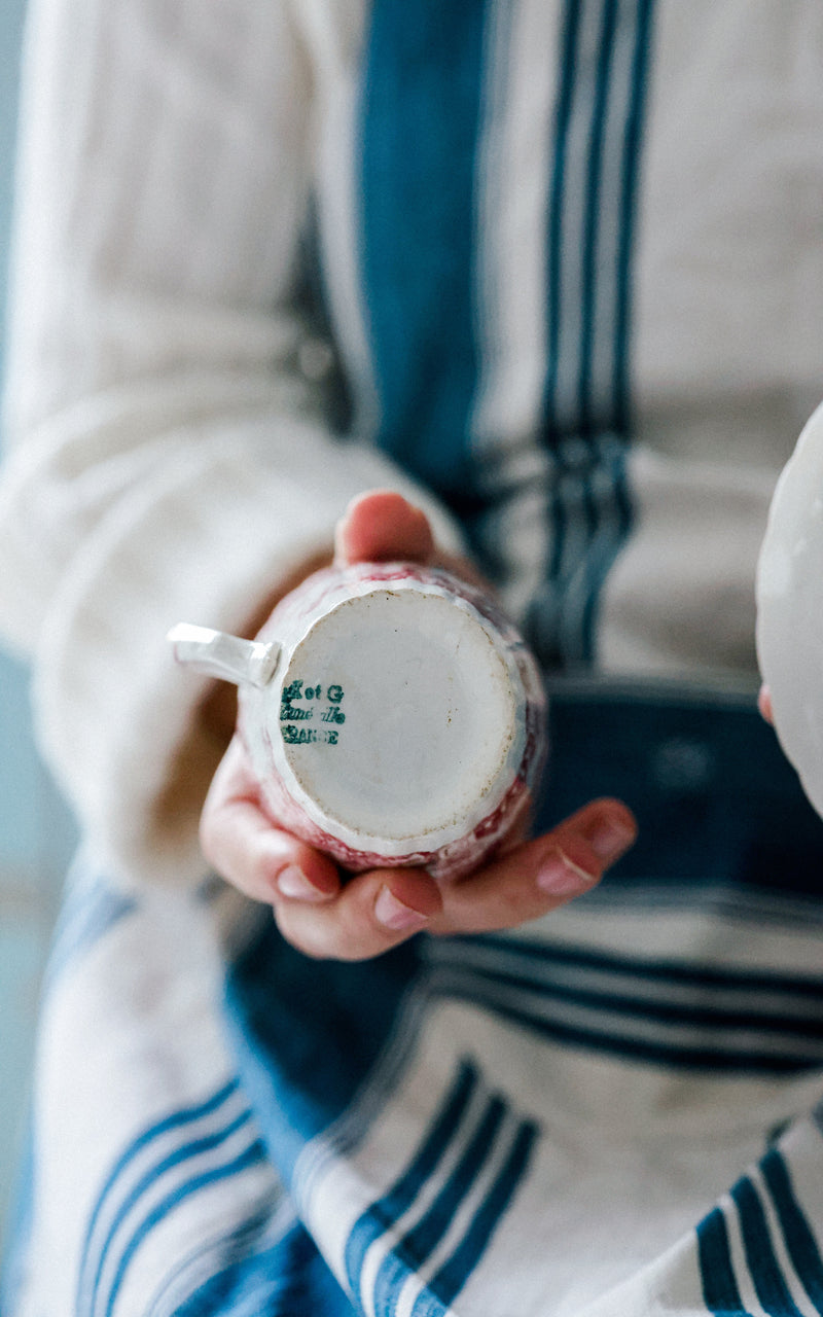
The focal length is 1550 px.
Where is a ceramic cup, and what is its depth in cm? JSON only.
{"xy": [385, 714], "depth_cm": 38.0}
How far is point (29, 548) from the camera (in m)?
0.584
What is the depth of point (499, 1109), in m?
0.510
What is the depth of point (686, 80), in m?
0.539
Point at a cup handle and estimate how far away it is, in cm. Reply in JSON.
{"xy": [225, 654], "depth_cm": 39.3}
